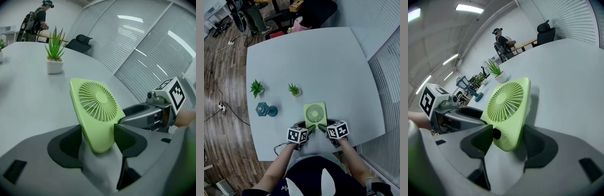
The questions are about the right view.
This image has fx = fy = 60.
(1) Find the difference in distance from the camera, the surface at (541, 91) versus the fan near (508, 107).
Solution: Approx. 2.3 centimeters
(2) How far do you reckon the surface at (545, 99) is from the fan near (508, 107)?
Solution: Approx. 8.4 centimeters
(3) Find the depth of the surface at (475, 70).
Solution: Approx. 473.9 centimeters
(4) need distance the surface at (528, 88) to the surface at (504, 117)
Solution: Approx. 7.1 centimeters
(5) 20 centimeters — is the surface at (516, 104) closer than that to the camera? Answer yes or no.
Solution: Yes
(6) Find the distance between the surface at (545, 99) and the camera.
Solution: Approx. 11.4 centimeters
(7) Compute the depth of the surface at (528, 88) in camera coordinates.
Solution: Approx. 10.7 centimeters
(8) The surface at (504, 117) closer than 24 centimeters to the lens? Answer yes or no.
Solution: Yes
